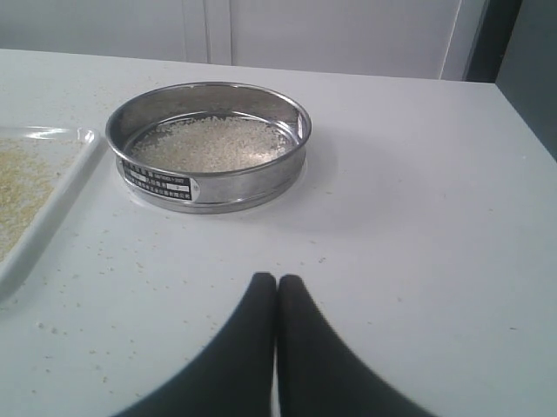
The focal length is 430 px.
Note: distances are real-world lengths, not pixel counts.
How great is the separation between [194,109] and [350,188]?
9.09 inches

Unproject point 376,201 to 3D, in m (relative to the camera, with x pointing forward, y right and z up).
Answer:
(0.418, 0.096, -0.012)

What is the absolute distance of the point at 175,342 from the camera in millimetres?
290

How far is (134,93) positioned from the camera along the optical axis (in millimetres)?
616

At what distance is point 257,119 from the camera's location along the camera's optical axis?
0.538 metres

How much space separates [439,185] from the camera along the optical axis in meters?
0.440

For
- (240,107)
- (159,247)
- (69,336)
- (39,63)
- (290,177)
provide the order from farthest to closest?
1. (39,63)
2. (240,107)
3. (290,177)
4. (159,247)
5. (69,336)

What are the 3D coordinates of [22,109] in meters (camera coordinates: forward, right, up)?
(0.572, -0.337, 0.106)

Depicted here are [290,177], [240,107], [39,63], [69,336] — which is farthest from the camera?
[39,63]

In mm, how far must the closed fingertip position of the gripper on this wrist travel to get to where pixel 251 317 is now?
31

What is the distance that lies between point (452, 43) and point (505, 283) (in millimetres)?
705

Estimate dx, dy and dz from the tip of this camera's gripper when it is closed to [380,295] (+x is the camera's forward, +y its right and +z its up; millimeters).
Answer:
(204, 78, -48)

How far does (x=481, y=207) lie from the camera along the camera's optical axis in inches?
16.28

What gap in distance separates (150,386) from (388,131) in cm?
39.4

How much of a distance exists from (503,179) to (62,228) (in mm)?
434

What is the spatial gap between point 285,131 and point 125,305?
0.915 ft

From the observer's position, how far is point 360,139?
51.6 centimetres

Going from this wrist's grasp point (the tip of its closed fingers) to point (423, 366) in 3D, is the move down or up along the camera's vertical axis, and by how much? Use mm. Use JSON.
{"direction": "down", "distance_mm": 82}

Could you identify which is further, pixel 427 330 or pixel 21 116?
pixel 21 116

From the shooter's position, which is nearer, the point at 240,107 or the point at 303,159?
the point at 303,159

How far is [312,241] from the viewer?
371 millimetres

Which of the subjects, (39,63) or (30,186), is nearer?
(30,186)

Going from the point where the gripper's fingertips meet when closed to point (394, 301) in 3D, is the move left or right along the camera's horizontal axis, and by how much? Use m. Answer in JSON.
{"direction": "right", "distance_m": 0.088}

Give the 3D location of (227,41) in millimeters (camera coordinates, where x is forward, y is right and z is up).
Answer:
(932, -108, 321)

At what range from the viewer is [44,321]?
11.93 inches

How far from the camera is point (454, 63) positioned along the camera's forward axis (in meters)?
0.924

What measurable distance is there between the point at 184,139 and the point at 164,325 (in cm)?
25.7
